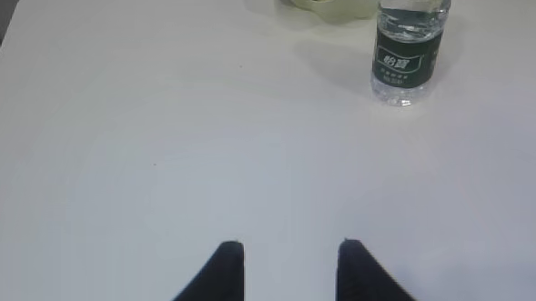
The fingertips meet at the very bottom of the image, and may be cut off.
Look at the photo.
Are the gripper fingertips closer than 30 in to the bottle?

Yes.

